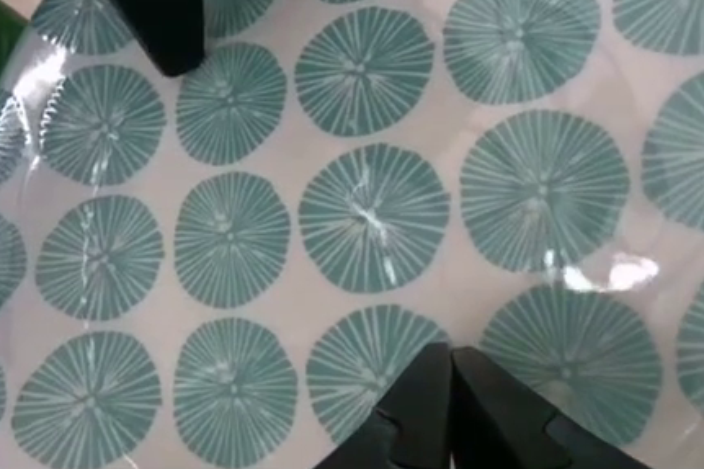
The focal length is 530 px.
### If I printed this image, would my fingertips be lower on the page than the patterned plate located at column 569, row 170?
Yes.

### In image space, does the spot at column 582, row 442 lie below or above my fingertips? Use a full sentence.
In the picture, the spot at column 582, row 442 is below the fingertips.

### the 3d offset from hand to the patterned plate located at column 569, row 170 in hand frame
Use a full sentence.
I can touch the patterned plate with my fingertips by moving 2.8 centimetres right, 3.6 centimetres up and 2.4 centimetres forward.

